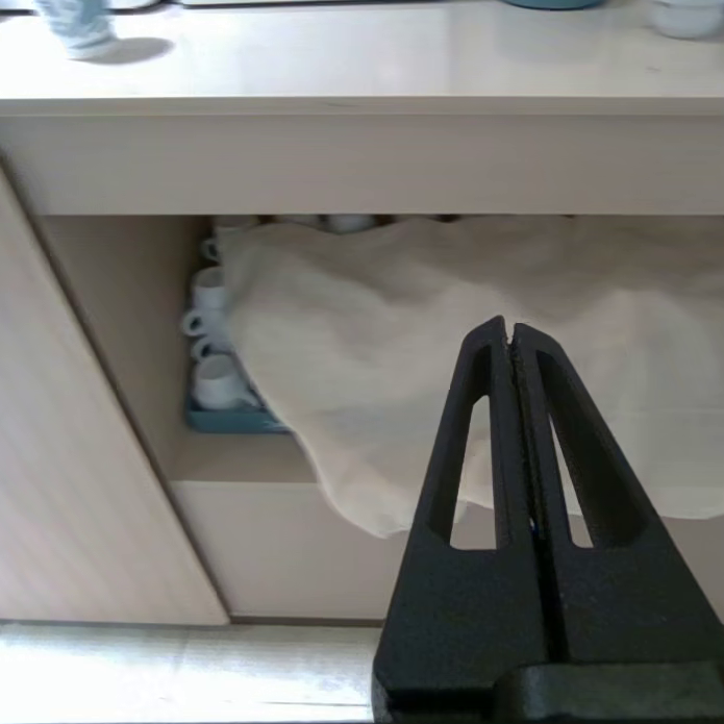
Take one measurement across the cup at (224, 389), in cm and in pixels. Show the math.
Physical size ≈ 7.4 cm
Edge pixels: (222, 354), (226, 409)
Size in the image = √((226 - 222)² + (409 - 354)²) = 55 px
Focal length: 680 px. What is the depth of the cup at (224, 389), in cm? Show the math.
Depth = focal length × physical size / size in the image = 680 × 7.4 / 55 = 91.5 cm
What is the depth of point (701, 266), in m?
0.835
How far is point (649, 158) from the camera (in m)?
0.546
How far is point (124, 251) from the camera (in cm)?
75.8
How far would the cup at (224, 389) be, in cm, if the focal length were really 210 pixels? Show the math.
Depth = focal length × physical size / size in the image = 210 × 7.4 / 55 = 28.3 cm
